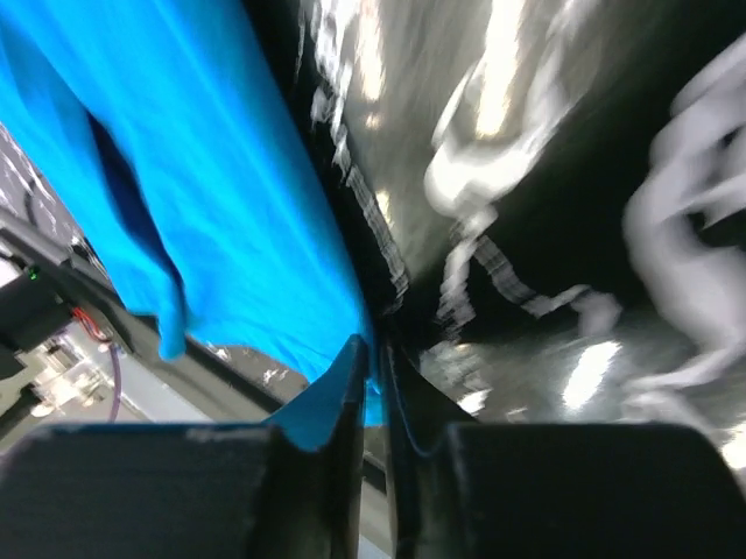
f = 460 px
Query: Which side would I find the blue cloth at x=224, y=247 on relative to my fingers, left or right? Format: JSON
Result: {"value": "left"}
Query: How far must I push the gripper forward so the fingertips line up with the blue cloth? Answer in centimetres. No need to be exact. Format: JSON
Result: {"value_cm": 3}
